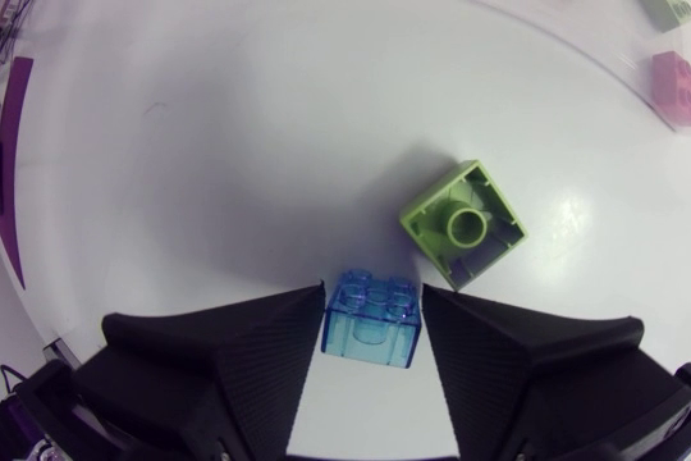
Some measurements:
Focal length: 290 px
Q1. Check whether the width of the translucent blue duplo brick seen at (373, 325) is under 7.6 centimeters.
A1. Yes

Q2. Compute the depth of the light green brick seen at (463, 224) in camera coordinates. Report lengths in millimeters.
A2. I'd say 96 millimeters.

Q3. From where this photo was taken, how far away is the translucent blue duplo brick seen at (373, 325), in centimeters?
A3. That's 10.5 centimeters.

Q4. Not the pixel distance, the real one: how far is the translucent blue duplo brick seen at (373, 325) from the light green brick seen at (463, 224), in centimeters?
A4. Around 5.1 centimeters.

